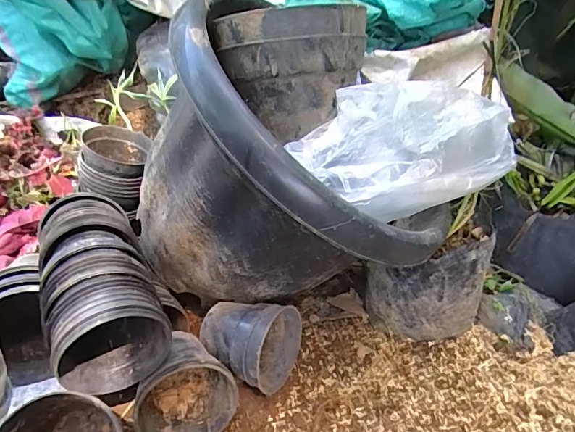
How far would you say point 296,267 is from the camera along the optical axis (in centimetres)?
57.5

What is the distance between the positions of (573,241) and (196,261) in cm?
62.4

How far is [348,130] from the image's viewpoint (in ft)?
1.81

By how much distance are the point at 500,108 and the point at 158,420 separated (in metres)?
0.60

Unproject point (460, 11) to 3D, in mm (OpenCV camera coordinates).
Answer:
(353, -417, 852)

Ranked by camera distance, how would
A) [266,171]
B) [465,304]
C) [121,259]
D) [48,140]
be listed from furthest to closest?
[48,140], [465,304], [121,259], [266,171]

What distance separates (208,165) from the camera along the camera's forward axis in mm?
515

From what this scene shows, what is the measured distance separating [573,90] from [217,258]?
3.648 ft

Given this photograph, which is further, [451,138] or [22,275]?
[22,275]

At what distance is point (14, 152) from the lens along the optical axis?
837 millimetres

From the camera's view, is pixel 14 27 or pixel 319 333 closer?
pixel 319 333

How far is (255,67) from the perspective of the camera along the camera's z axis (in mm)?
541

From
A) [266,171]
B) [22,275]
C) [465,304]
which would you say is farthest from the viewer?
[465,304]

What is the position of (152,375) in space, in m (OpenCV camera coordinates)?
(-0.161, 0.190, 0.500)

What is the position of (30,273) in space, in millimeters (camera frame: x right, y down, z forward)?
(-359, 80, 584)

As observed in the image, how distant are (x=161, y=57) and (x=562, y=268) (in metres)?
0.86

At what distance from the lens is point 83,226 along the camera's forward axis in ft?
1.76

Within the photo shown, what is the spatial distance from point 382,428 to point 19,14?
104.7 centimetres

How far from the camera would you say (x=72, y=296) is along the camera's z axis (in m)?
0.45

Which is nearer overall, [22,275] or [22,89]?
[22,275]

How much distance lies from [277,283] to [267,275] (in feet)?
0.08

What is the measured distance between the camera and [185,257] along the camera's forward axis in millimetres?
601

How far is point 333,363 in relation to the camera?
0.67 metres
